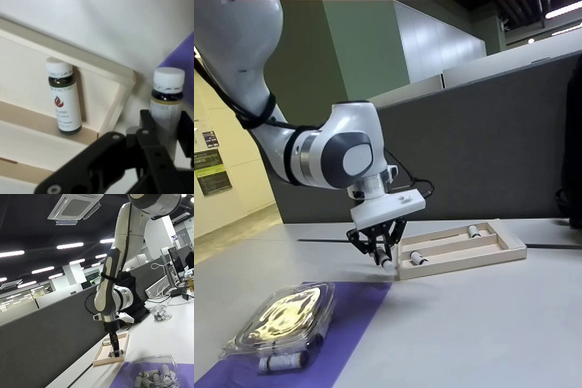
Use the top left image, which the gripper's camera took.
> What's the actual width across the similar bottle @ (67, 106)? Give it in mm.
~23 millimetres
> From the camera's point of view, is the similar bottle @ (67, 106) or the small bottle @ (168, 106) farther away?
The similar bottle
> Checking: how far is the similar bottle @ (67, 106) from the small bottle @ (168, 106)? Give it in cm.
~9.5 centimetres
